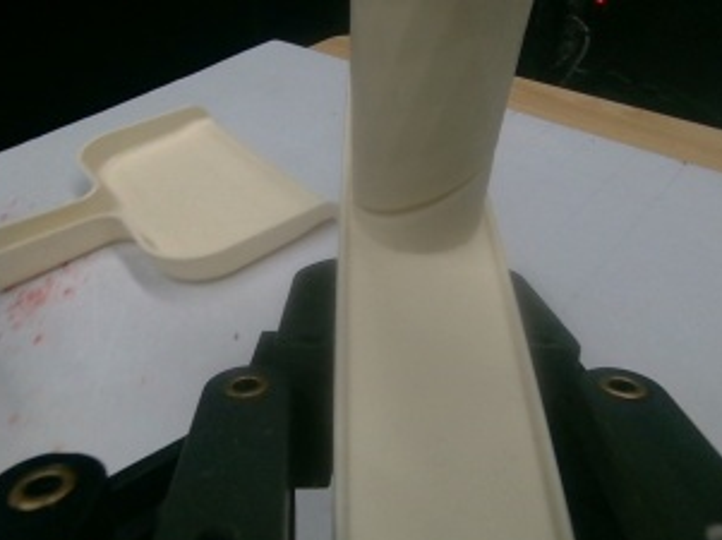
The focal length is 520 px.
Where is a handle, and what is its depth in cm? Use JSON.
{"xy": [17, 250], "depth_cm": 27.0}
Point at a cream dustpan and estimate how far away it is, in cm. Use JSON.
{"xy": [188, 198], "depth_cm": 32.7}
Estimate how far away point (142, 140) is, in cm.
37.2
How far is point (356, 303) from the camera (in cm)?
8.7
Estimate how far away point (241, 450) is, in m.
0.060
